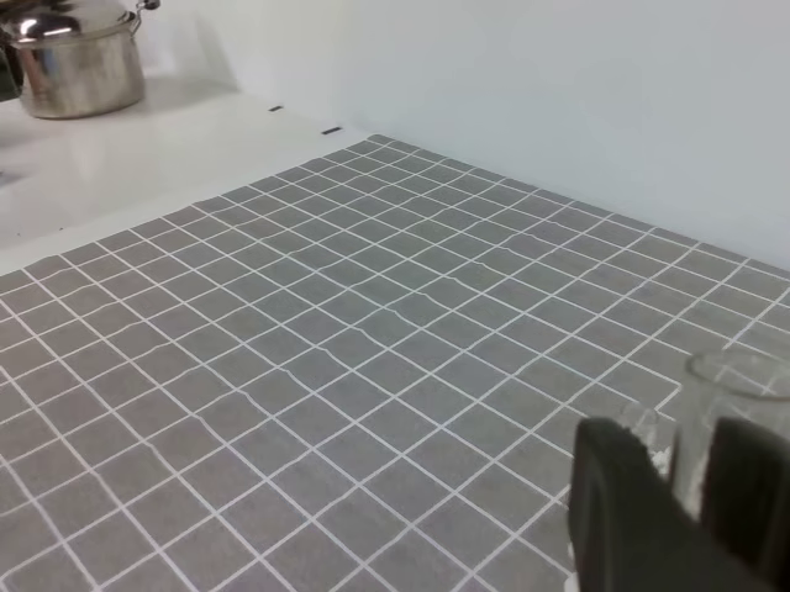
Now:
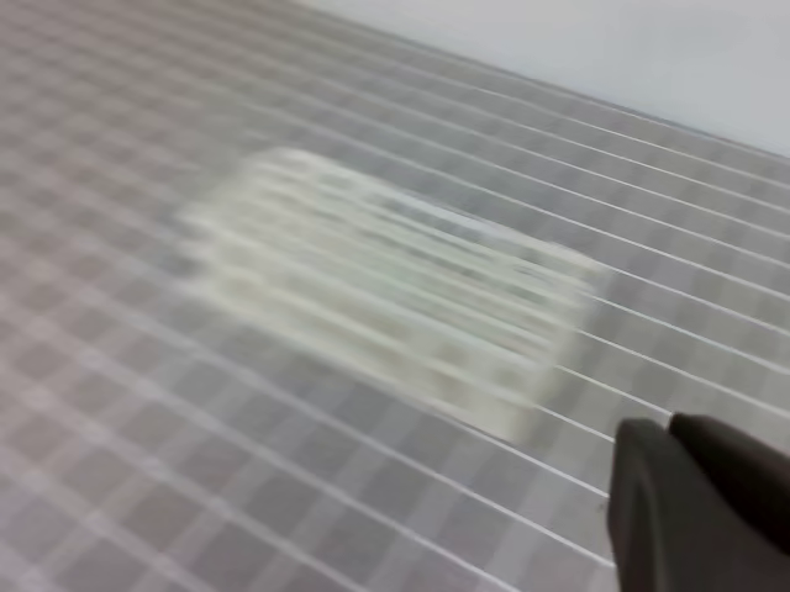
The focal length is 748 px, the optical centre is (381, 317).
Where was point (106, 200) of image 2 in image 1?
[426, 459]
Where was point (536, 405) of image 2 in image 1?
out of view
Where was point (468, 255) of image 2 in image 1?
out of view
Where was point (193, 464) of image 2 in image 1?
out of view
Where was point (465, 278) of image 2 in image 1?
out of view
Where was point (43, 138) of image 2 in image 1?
[354, 365]
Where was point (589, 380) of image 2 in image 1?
out of view
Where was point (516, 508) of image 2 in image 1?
out of view
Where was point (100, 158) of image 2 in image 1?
[416, 397]
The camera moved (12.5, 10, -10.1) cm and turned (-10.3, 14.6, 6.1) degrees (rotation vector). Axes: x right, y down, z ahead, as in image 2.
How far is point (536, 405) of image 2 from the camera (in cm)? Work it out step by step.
In image 1: out of view, so can't triangulate
Depth ≈ 46.1 cm
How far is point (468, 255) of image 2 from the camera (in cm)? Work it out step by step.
In image 1: out of view, so can't triangulate
Depth ≈ 55.6 cm
